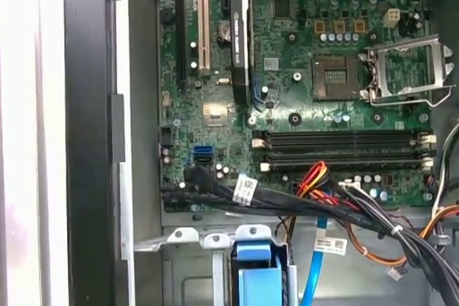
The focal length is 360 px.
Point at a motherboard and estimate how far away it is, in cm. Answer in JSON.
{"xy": [279, 76], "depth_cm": 31.9}
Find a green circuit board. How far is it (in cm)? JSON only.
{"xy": [302, 25], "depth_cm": 32.0}
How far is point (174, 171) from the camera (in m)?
0.312
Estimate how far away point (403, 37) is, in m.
0.321
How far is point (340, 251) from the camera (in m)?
0.273
